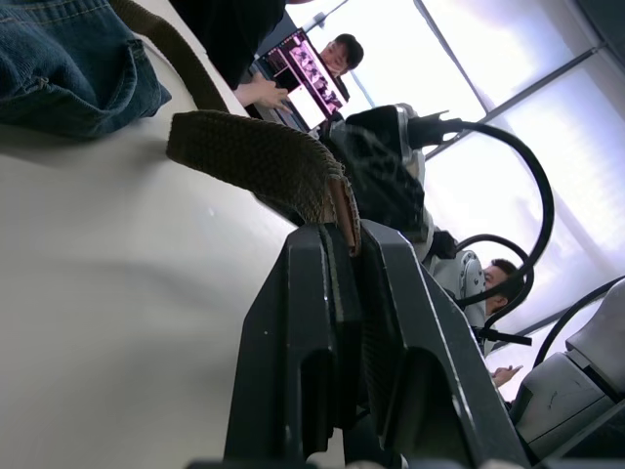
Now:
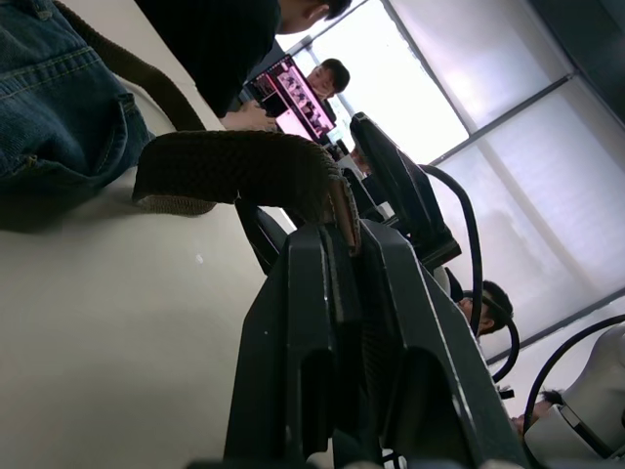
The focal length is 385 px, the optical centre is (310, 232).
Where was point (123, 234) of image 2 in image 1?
[134, 177]
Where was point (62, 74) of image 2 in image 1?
[72, 15]
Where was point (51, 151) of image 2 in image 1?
[62, 80]
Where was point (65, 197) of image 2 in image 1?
[78, 136]
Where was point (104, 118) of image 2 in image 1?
[114, 63]
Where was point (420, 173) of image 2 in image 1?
moved
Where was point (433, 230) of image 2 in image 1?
moved
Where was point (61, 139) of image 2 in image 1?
[71, 68]
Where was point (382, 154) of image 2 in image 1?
moved
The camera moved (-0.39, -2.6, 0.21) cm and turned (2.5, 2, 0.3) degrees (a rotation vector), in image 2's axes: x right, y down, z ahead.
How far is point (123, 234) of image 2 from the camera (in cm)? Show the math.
Match in image 1: (134, 177)
Lens distortion: small
Without the rotation = (134, 177) rotated by (-2.5, -2, -0.3) degrees = (118, 194)
Parallax in y = 194 − 234 = -40 px
Pixels from centre = 194 − 232 = -38 px
Depth = (focal length × move down − pixels from centre × move ahead) / parallax = (385 × (-2.6) − (-38) × 0.21) / (-40) = (-1001 − (-7.98)) / (-40) = -993.02 / (-40) = 24.8 cm
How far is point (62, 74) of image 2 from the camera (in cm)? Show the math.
Match in image 1: (72, 15)
Lens distortion: small
Without the rotation = (72, 15) rotated by (-2.5, -2, -0.3) degrees = (58, 33)
Parallax in y = 33 − 74 = -41 px
Pixels from centre = 33 − 232 = -199 px
Depth = (focal length × move down − pixels from centre × move ahead) / parallax = (385 × (-2.6) − (-199) × 0.21) / (-41) = (-1001 − (-41.79)) / (-41) = -959.21 / (-41) = 23.4 cm
